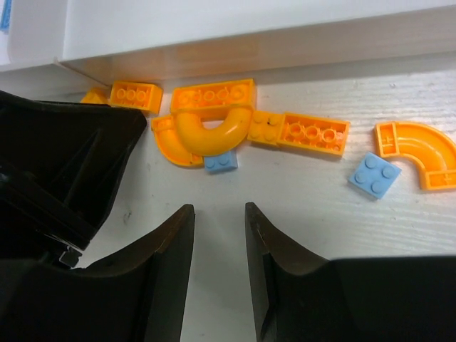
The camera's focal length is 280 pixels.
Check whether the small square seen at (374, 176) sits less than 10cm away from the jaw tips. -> yep
